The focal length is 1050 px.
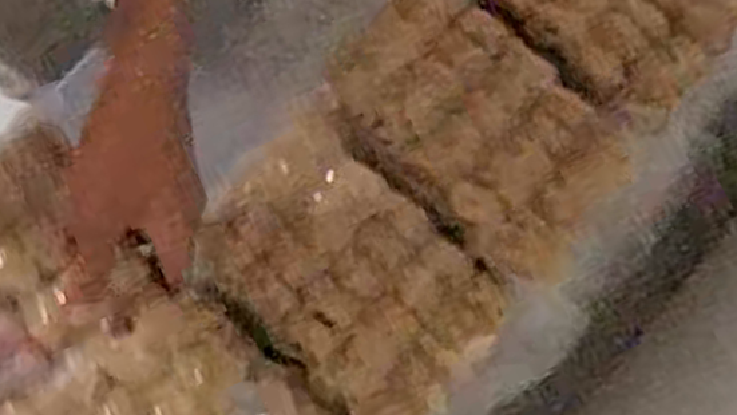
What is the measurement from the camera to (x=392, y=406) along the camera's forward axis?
677 mm

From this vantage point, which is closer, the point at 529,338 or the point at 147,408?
the point at 147,408

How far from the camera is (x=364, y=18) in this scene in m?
0.71

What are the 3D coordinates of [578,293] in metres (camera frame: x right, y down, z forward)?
(0.137, 0.056, 0.707)

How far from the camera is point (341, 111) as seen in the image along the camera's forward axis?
69.9 centimetres

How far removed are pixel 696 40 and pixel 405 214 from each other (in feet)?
0.75

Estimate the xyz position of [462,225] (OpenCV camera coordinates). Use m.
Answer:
(0.061, 0.012, 0.701)

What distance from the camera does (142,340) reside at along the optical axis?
55.9 centimetres

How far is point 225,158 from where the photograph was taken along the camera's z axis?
680 mm

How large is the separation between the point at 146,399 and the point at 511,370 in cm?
25.0

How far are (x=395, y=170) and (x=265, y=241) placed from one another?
98mm

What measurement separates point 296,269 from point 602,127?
22.4 centimetres

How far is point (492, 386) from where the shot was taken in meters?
0.69

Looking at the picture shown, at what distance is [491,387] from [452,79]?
203 millimetres

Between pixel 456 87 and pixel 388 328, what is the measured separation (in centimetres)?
16.6

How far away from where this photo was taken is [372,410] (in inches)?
26.59

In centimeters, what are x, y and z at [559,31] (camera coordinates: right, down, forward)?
(12.9, -12.0, 72.0)

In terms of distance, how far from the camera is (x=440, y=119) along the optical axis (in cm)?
70.4

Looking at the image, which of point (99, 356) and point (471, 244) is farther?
point (471, 244)

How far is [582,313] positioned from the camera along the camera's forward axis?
0.71 m

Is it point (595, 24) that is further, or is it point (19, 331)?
point (595, 24)
